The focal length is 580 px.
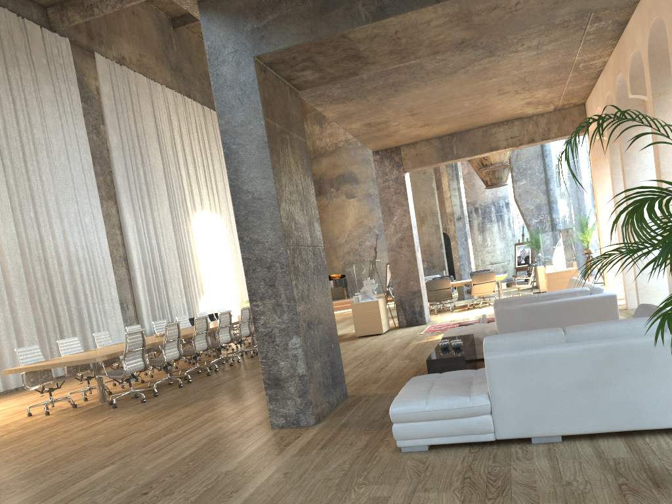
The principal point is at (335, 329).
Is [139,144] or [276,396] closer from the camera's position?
[276,396]

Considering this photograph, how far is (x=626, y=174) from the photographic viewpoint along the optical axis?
8569 millimetres

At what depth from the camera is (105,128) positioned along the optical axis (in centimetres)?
1642

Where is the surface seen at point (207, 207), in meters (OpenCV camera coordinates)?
(-4.78, -4.55, 21.36)

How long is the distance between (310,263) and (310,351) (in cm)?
91

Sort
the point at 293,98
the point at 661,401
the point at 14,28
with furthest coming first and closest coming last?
the point at 14,28 > the point at 293,98 > the point at 661,401

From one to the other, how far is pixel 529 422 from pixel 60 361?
22.0ft

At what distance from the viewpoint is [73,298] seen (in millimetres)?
14300

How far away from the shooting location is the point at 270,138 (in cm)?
506

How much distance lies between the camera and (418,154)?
12.1 metres

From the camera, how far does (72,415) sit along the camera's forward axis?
8.04 m

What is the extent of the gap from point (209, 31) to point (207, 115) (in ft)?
61.0

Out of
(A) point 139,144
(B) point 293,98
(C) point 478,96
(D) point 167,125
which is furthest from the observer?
(D) point 167,125

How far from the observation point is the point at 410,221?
487 inches

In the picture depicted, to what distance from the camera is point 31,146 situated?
44.5ft

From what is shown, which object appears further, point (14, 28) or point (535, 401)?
point (14, 28)

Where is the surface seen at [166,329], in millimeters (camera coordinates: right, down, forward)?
(-2615, -14, 8889)

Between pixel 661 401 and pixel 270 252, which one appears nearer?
pixel 661 401

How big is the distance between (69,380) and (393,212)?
8.08 metres

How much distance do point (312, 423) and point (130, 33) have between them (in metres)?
17.8

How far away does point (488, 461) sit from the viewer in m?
3.61

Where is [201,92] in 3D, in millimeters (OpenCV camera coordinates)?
(-5228, -9264, 22468)
